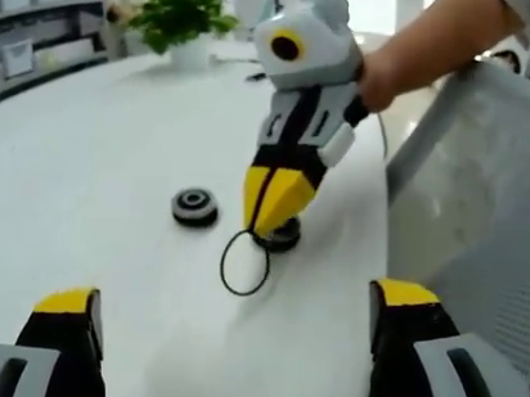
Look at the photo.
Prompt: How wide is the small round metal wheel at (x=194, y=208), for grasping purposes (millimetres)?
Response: 41 millimetres, roughly.

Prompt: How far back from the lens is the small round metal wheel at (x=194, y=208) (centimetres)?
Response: Close to 24.0 centimetres.

